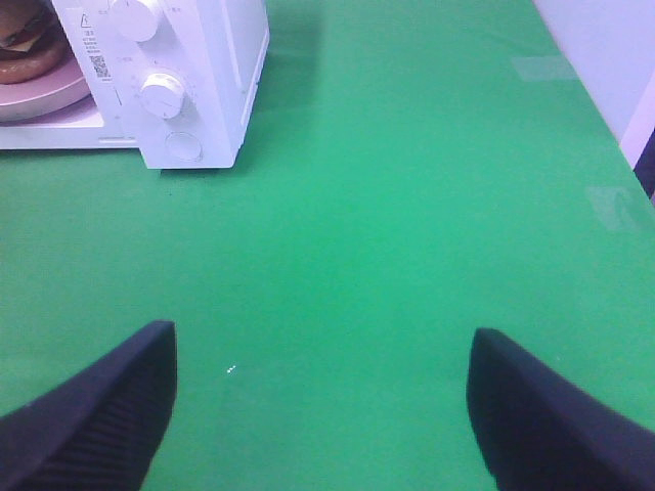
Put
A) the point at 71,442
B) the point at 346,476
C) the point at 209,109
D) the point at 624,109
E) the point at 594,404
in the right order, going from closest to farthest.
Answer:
the point at 71,442 → the point at 594,404 → the point at 346,476 → the point at 209,109 → the point at 624,109

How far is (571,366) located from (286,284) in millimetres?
228

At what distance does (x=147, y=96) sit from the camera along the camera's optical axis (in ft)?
1.497

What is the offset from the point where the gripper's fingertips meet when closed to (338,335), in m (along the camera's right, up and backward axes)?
(0.008, -0.054, -0.283)

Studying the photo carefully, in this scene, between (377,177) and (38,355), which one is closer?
(38,355)

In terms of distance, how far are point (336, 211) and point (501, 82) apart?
296mm

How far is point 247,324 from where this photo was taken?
1.360ft

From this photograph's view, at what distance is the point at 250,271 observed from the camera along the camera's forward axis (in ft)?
1.485

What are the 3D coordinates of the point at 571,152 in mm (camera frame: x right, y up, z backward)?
(253, 77, -536)

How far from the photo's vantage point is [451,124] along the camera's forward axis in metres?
0.583

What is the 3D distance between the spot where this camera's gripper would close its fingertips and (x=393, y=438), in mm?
255

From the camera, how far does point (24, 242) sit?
1.622ft

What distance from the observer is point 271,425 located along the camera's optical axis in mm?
357

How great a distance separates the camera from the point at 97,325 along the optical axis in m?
0.423

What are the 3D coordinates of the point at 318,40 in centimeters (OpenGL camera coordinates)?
(-1.3, 26.8, -73.9)

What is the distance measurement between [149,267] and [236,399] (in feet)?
0.518

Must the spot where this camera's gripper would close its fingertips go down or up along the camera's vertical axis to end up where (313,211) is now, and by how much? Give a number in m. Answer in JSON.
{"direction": "up", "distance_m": 0.046}

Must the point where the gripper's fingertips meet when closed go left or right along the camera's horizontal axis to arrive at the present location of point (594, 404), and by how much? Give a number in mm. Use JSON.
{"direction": "right", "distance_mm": 46}

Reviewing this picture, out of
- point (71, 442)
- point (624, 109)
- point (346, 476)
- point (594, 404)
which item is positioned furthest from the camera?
point (624, 109)

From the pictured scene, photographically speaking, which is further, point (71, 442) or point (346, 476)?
point (346, 476)

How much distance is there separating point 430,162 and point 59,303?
1.233 ft

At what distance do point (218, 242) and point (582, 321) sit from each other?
0.315 metres

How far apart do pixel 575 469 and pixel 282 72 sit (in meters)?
0.660

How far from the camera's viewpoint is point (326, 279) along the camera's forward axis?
1.446 ft

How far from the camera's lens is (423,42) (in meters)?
0.715

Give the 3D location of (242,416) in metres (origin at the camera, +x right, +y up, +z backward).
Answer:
(-0.061, -0.134, -0.362)

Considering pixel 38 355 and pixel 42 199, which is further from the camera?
pixel 42 199
